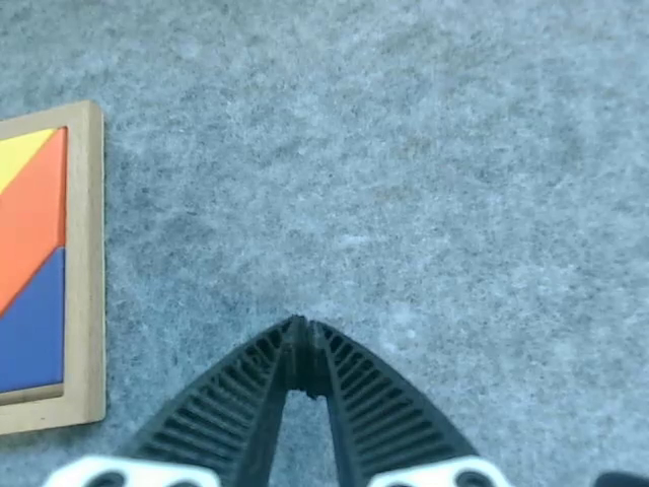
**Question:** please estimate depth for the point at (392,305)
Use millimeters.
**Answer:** Approximately 148 millimeters.

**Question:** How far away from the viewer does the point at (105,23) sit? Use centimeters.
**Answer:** It's about 20.1 centimeters away.

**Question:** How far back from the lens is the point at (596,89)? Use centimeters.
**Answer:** The point at (596,89) sits about 15.5 centimeters away.

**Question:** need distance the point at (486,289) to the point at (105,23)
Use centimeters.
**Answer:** Around 19.3 centimeters, point to point.

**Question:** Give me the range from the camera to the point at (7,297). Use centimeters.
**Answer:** I'd say 16.1 centimeters.

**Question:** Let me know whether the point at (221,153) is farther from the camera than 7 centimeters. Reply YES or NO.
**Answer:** YES

